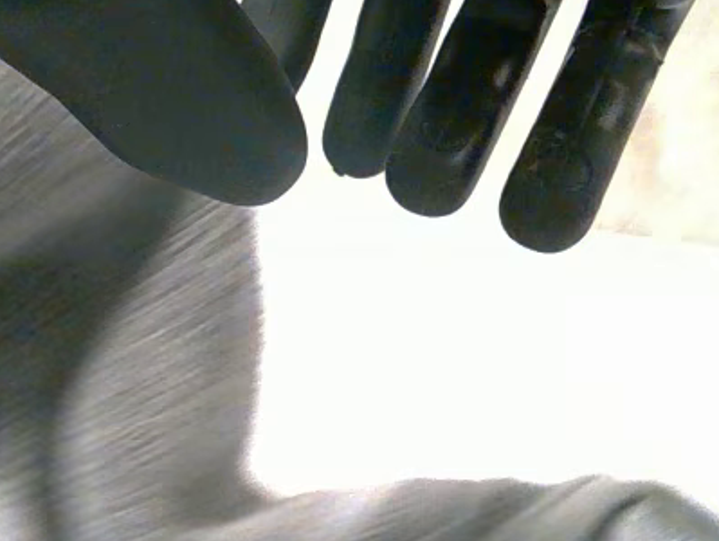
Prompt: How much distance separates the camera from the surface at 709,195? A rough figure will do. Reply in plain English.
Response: I'd say 0.59 m.

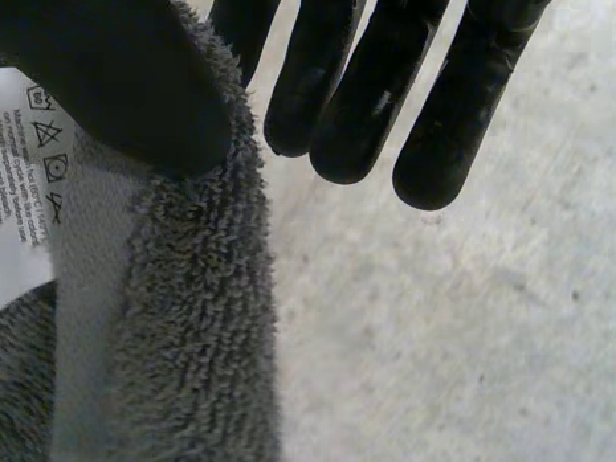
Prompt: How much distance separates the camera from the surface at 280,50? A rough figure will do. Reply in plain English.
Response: I'd say 0.80 m.

